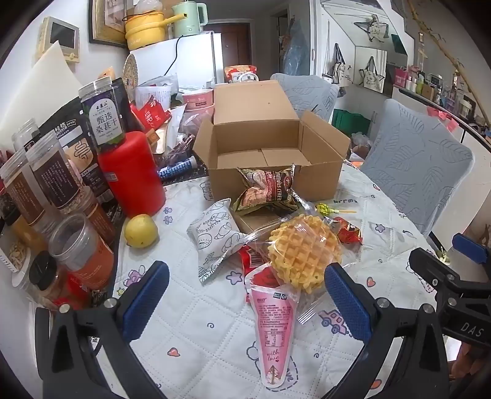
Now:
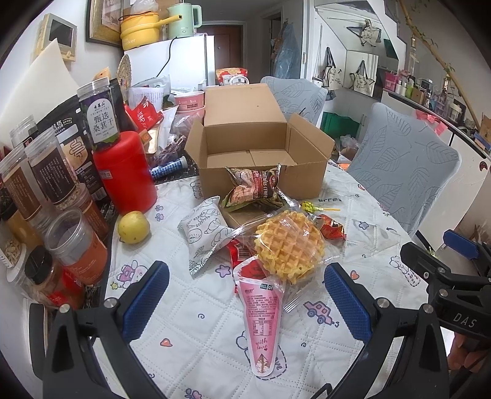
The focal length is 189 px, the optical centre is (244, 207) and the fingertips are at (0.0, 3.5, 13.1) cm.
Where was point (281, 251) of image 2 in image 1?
[297, 259]
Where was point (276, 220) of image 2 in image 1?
[291, 225]
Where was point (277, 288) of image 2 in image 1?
[291, 298]
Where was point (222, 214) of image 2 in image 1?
[234, 218]
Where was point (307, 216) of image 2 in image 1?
[323, 220]
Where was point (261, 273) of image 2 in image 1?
[274, 282]
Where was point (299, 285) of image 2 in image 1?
[314, 294]
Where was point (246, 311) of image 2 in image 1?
[258, 321]
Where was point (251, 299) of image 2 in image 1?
[264, 309]
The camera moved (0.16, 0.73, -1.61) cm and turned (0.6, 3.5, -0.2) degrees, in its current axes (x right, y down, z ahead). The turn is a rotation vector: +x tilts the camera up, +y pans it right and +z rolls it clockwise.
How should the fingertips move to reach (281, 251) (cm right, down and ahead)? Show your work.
Match in image 1: (297, 259)
Lens distortion: small
Corrected for the turn = (297, 259) rotated by (-0.6, -3.5, 0.2) degrees = (285, 260)
Parallax in y = 260 - 251 = 9 px, too small to triangulate
Estimated depth ~ 20.8 cm
Right of the camera ~ 4.2 cm
Down from the camera ~ 5.0 cm
Offset = (right, down, depth) - fingertips = (4.2, 5.0, 20.8) - (0.0, 3.5, 13.1) = (4.2, 1.5, 7.7) cm
Between the fingers? no
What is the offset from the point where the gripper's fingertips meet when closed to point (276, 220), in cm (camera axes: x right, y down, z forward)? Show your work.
Match in image 1: (291, 225)
Lens distortion: small
Corrected for the turn = (291, 225) rotated by (-0.6, -3.5, 0.2) degrees = (279, 227)
Parallax in y = 227 - 220 = 7 px, too small to triangulate
Estimated depth ~ 23.3 cm
Right of the camera = (x - centre x) * depth / focal length = (276 - 244) * 23.3 / 189 = 3.9 cm
Down from the camera = (y - centre y) * depth / focal length = (220 - 207) * 23.3 / 189 = 1.6 cm
Offset = (right, down, depth) - fingertips = (3.9, 1.6, 23.3) - (0.0, 3.5, 13.1) = (3.9, -1.9, 10.2) cm
Between the fingers? no
